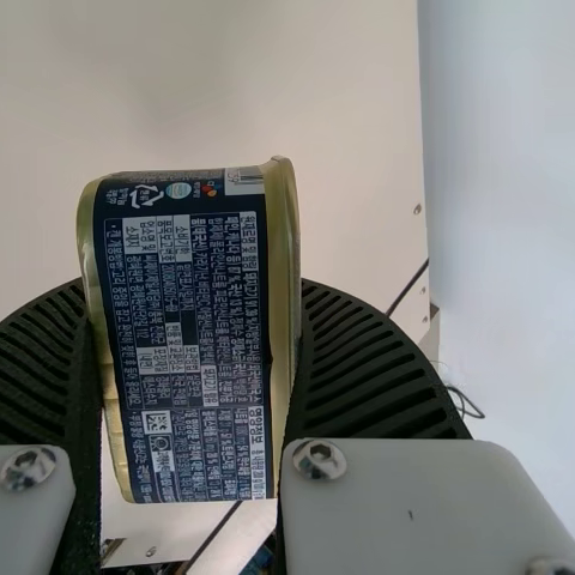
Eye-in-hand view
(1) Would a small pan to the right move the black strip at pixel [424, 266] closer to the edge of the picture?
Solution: no
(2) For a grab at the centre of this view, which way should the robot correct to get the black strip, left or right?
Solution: right
